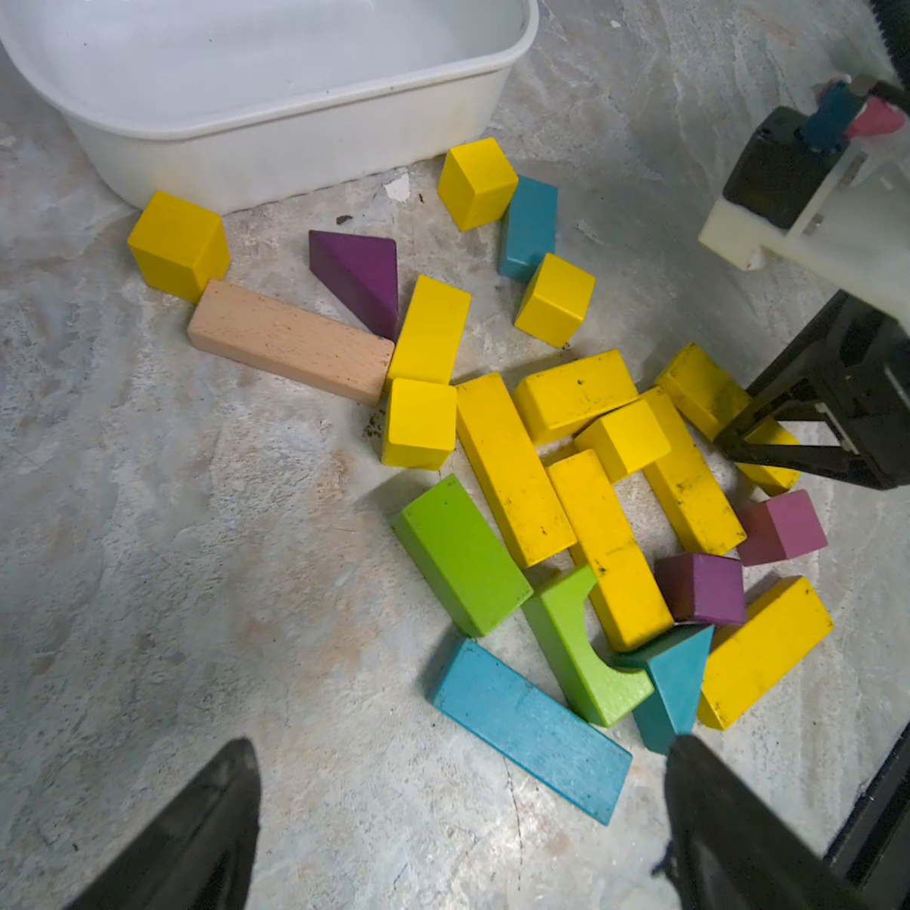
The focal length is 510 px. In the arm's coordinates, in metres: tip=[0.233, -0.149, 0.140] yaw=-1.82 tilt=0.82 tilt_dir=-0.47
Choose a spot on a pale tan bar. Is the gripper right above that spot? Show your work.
Pale tan bar: pixel (287, 343)
Spot straight below the gripper: (391, 696)
Gap right in the picture ≈ -0.056 m
Gap up in the picture ≈ 0.143 m
Picture right, in the arm's axes = (cos(yaw), sin(yaw)) = (cos(-1.82), sin(-1.82)) = (-0.247, -0.969)
Picture up, in the arm's axes = (-sin(yaw), cos(yaw)) = (0.969, -0.247)
Move = gap right * picture right + gap up * picture up = -0.056 * (-0.247, -0.969) + 0.143 * (0.969, -0.247) = (0.152, 0.019) m
Goal = tip + move = (0.233, -0.149) + (0.152, 0.019) = (0.385, -0.130) m
Distance to move = sqrt(0.152^2 + 0.019^2) = 0.153 m
Lined up (within 0.02 m)? 0.153 >= 0.02, so no
